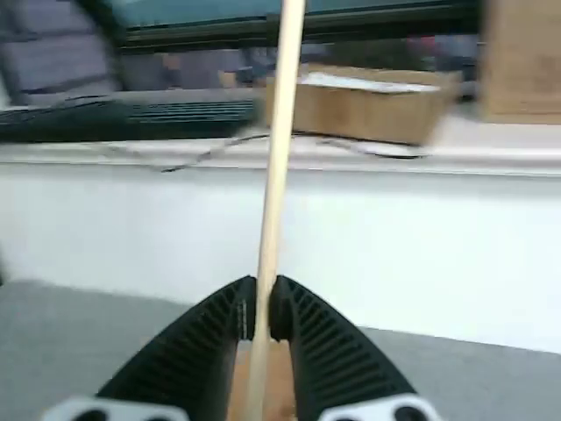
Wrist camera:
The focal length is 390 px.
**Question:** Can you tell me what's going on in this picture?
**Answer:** A black two-fingered gripper holds a long, pale wooden stick upright in front of a white wall, with cardboard boxes and other items on a ledge behind it.

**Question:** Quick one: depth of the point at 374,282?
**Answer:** About 504 mm

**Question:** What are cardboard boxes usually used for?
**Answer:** Storing or shipping things

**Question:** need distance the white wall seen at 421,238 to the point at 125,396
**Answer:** About 423 mm

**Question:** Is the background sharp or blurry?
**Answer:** Blurry

